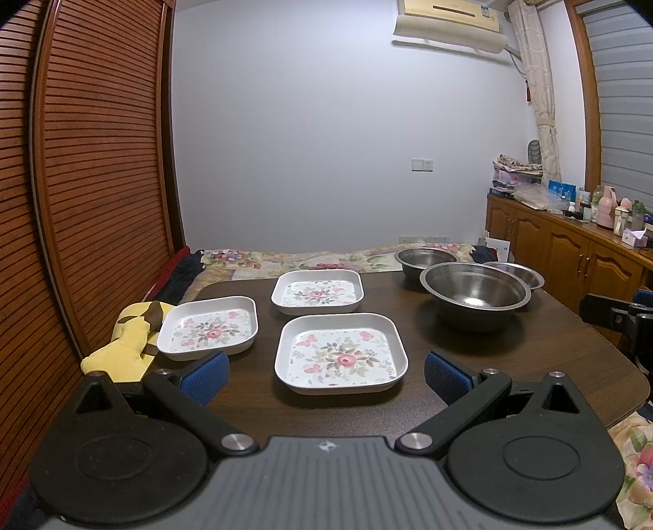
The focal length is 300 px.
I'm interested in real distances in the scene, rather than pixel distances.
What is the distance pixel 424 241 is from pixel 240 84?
1.90m

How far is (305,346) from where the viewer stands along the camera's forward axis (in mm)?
396

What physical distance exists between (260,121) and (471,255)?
1698 millimetres

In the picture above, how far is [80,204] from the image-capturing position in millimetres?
636

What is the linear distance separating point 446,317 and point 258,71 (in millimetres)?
2230

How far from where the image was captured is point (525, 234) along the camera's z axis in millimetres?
1720

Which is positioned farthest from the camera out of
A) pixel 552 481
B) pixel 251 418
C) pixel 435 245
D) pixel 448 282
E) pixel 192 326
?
pixel 435 245

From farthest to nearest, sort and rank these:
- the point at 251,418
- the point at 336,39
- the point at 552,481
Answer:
the point at 336,39 > the point at 251,418 > the point at 552,481

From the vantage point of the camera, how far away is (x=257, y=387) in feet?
1.06

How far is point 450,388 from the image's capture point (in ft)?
0.35

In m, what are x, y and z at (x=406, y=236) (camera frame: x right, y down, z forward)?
(0.615, -0.365, 2.345)

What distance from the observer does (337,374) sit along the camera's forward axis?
1.119 feet

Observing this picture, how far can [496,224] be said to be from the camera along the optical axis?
2.11 m

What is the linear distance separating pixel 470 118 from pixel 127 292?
8.171 ft

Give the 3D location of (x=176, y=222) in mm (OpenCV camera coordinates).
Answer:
(-710, -278, 1269)

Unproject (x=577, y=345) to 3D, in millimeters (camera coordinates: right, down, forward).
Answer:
(374, 95, 336)

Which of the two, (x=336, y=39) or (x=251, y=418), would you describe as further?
(x=336, y=39)

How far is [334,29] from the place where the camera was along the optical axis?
167.9cm

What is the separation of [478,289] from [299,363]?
12.95 inches

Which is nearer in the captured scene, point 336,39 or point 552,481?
point 552,481

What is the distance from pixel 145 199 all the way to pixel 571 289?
2.12 metres

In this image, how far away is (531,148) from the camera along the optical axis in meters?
1.94

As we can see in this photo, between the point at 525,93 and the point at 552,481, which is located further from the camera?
the point at 525,93
